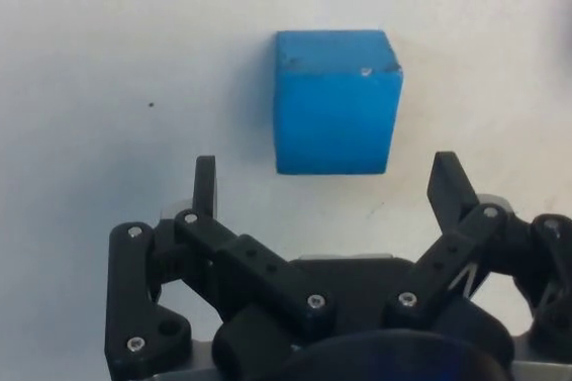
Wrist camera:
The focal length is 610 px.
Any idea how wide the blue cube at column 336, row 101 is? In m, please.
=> around 0.052 metres
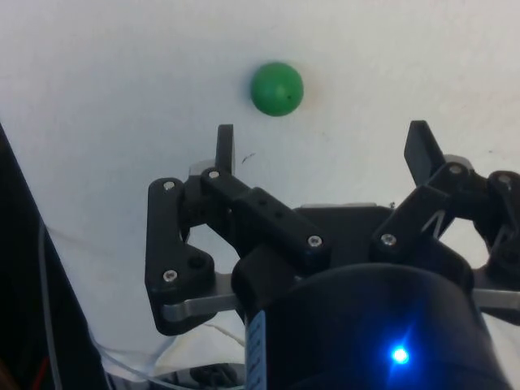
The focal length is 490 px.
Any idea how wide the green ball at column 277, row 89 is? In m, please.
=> around 0.042 metres
